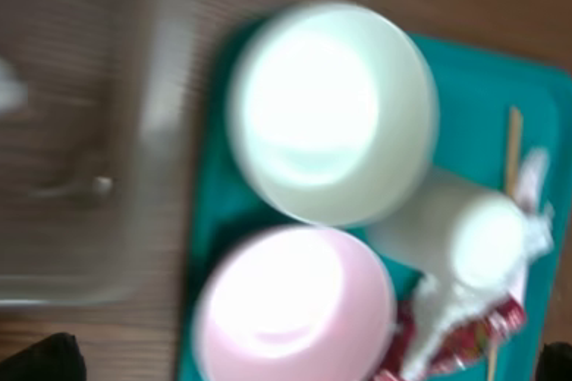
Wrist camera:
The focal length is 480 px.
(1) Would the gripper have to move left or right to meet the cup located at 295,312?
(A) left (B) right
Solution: A
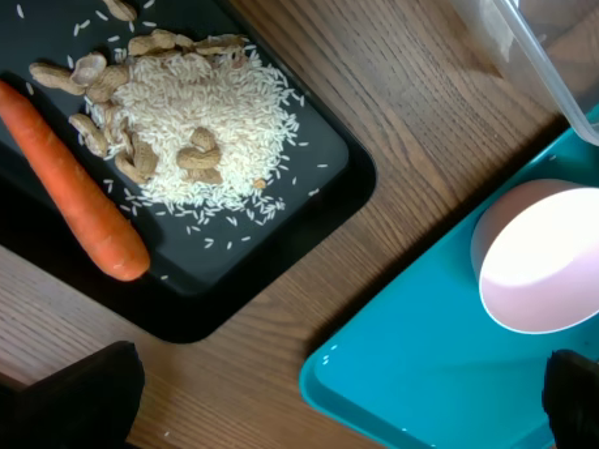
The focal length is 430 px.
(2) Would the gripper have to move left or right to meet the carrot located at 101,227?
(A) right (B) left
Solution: B
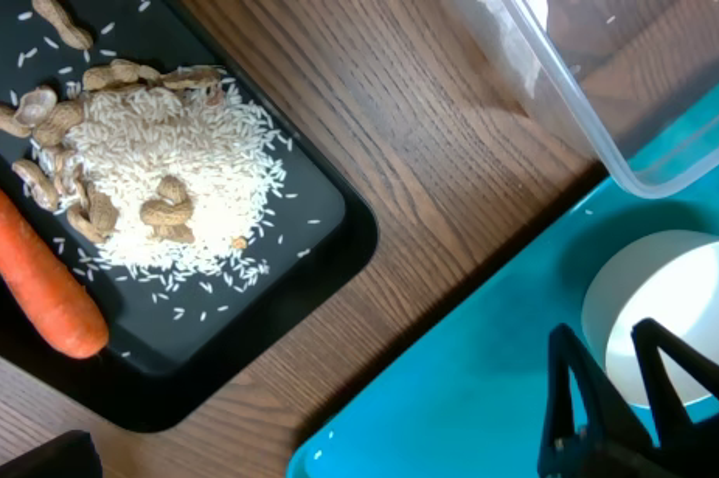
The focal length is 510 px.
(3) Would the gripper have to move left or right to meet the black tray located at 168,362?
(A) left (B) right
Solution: A
